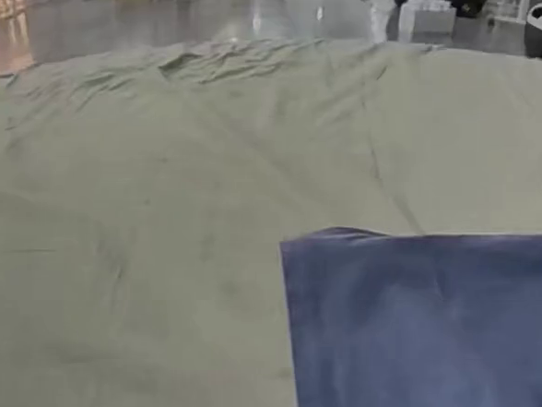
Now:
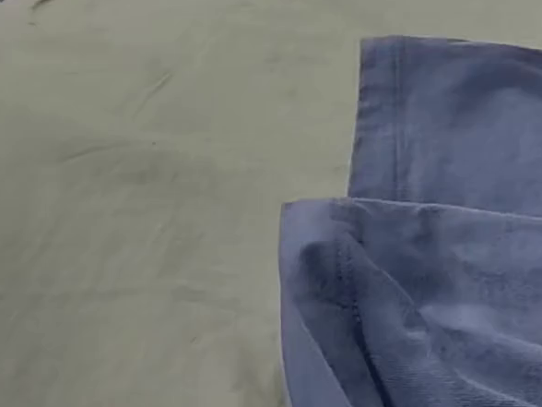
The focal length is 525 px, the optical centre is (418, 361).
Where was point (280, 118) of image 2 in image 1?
[229, 319]
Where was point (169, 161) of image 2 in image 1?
[154, 367]
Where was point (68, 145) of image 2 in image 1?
[58, 343]
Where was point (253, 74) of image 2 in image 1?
[194, 264]
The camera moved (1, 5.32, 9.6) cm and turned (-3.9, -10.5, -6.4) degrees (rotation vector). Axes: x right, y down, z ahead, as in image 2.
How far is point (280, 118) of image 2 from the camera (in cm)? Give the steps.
Match in image 1: (229, 319)
Lens distortion: too large to triangulate
Depth: about 21.3 cm
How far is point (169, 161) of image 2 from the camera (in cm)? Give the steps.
Match in image 1: (154, 367)
Lens distortion: too large to triangulate
Depth: about 19.1 cm
